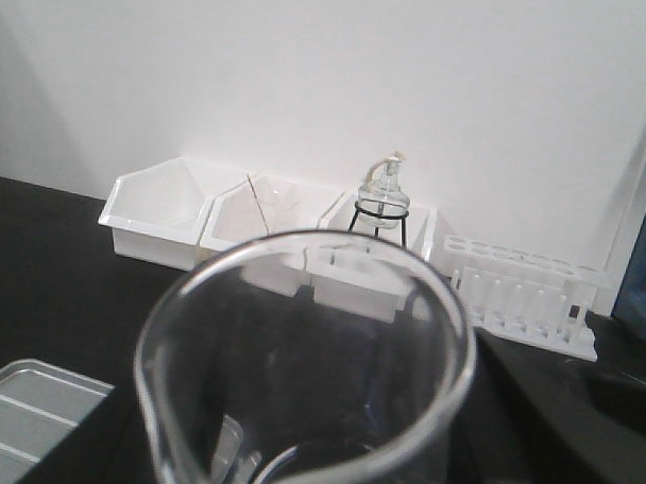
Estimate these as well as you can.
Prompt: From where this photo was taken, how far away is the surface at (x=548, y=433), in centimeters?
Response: 7.6 centimeters

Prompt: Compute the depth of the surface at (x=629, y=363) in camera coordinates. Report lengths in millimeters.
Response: 701 millimeters

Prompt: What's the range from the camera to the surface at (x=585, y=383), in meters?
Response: 0.647 meters

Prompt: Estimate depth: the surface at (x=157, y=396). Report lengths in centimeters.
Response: 8.9 centimeters

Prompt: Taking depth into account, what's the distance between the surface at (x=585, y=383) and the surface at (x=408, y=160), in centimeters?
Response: 40.8 centimeters

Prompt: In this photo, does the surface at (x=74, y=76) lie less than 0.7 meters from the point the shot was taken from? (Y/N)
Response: N

